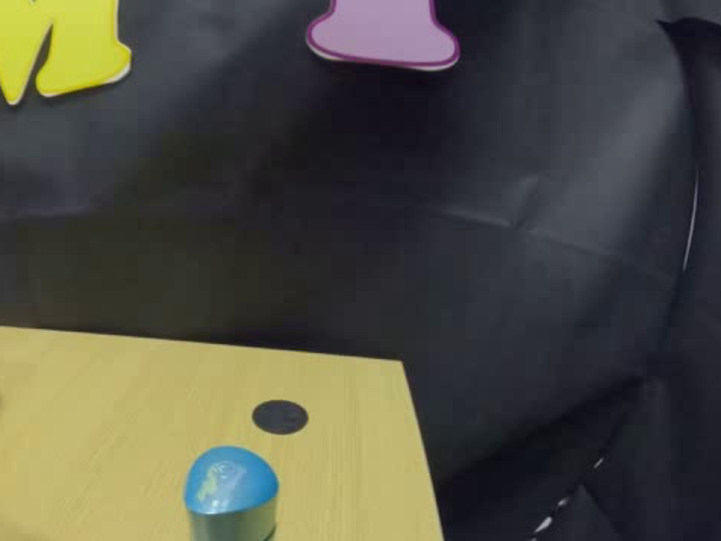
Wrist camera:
> Along the viewing direction, how far away is pixel (x=565, y=203)? Answer in a sentence.
From where the picture was taken, pixel (x=565, y=203) is about 21.4 in away.
> What depth would a depth sensor at the camera report for pixel (x=296, y=73)? Answer in a sentence.
Measured from the camera, pixel (x=296, y=73) is 18.9 in away.
> Using depth, how far is pixel (x=679, y=341) from pixel (x=371, y=275)? Answer in a sentence.
A straight line from pixel (x=679, y=341) to pixel (x=371, y=275) would be 18.1 in long.
> Please tell me the depth of pixel (x=573, y=125) as seen from the camera. Answer in a sentence.
Looking through the camera, pixel (x=573, y=125) is about 20.3 in away.
> Can you measure pixel (x=573, y=125) to pixel (x=131, y=196)? Answer in a sentence.
The direct distance between pixel (x=573, y=125) and pixel (x=131, y=196) works out to 21.1 in.
> Give me the depth of pixel (x=309, y=244). Answer in a sentence.
Pixel (x=309, y=244) sits 21.7 in from the camera.
> What is the true 3D distance from pixel (x=565, y=203) to pixel (x=309, y=244)? Answer in a sentence.
The straight-line distance between pixel (x=565, y=203) and pixel (x=309, y=244) is 12.4 in.
